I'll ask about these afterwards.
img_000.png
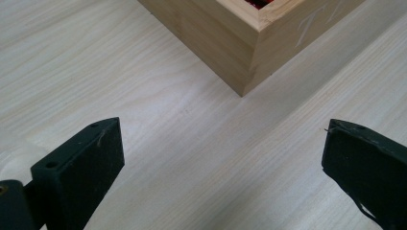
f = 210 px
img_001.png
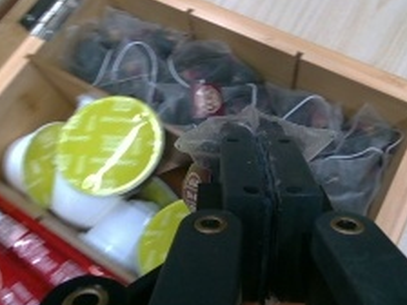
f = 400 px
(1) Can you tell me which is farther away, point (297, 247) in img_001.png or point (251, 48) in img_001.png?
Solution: point (251, 48) in img_001.png
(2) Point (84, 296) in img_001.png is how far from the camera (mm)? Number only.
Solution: 62
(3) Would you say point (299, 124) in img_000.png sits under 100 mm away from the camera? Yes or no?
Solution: No.
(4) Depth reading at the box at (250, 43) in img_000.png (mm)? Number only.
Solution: 132
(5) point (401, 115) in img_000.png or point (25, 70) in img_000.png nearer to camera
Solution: point (401, 115) in img_000.png
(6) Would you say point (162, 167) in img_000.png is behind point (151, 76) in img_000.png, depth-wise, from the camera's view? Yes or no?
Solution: No.
